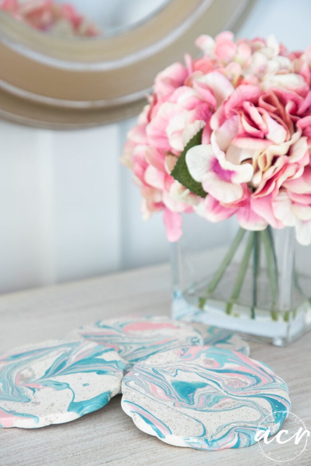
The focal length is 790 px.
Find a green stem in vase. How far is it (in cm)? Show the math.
Pixel: (271, 267)
Edges: (267, 227), (276, 319)
Size in pixels = √((276 - 267)² + (319 - 227)²) = 92 px
True size ≈ 7.1 cm
Depth = focal length × true size / size in pixels = 790 × 7.1 / 92 = 61.0 cm
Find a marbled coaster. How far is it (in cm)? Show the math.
Pixel: (204, 398)
Edges: (122, 395), (289, 400)
Size in pixels = √((289 - 122)² + (400 - 395)²) = 167 px
True size ≈ 10.3 cm
Depth = focal length × true size / size in pixels = 790 × 10.3 / 167 = 48.7 cm
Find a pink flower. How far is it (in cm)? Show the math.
Pixel: (218, 173)
Edges: (189, 150), (244, 193)
Size in pixels = √((244 - 189)² + (193 - 150)²) = 70 px
True size ≈ 4.7 cm
Depth = focal length × true size / size in pixels = 790 × 4.7 / 70 = 53.0 cm
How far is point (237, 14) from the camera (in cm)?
78.4
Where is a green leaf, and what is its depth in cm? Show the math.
Pixel: (184, 170)
Edges: (190, 139), (191, 192)
Size in pixels = √((191 - 190)² + (192 - 139)²) = 53 px
True size ≈ 3.7 cm
Depth = focal length × true size / size in pixels = 790 × 3.7 / 53 = 55.2 cm
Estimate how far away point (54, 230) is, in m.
0.76
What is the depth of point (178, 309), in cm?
64.4
